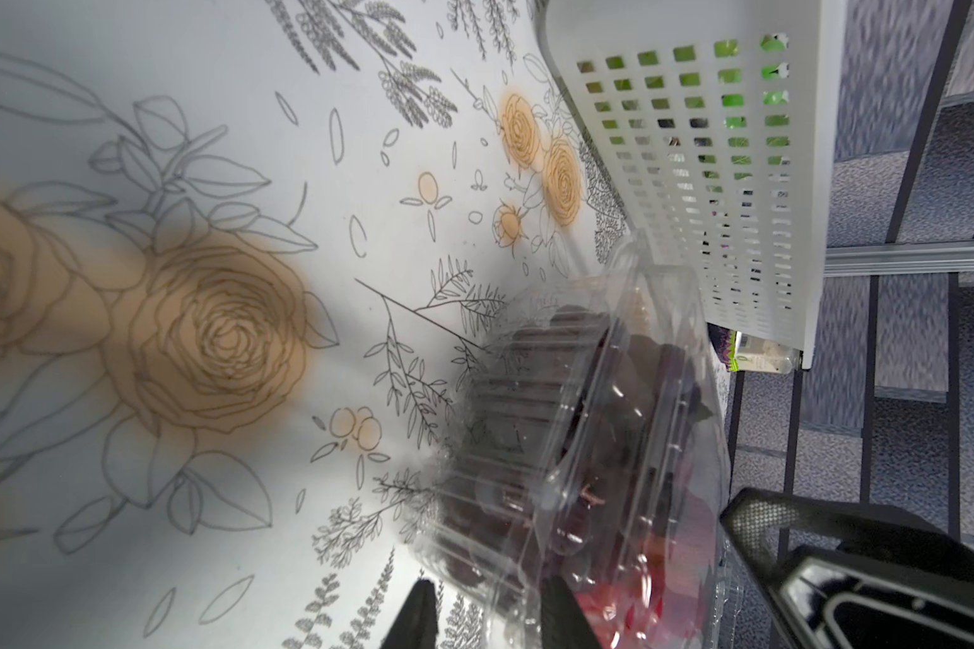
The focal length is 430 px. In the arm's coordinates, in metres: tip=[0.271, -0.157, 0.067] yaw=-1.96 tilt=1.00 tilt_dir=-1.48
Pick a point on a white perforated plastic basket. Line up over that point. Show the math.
White perforated plastic basket: at (697, 69)
Where the gripper would land: (344, 532)
Gap right in the picture ≈ 0.101 m
Gap up in the picture ≈ 0.142 m
Picture right, in the arm's axes = (cos(yaw), sin(yaw)) = (cos(-1.96), sin(-1.96)) = (-0.379, -0.925)
Picture up, in the arm's axes = (-sin(yaw), cos(yaw)) = (0.925, -0.379)
Move = gap right × picture right + gap up × picture up = 0.101 × (-0.379, -0.925) + 0.142 × (0.925, -0.379) = (0.093, -0.147) m
Goal = tip + move = (0.271, -0.157) + (0.093, -0.147) = (0.364, -0.304) m
Length of the move = √(0.093² + (-0.147)²) = 0.174 m
Lined up already (within 0.02 m)? 0.174 ≥ 0.02, so no
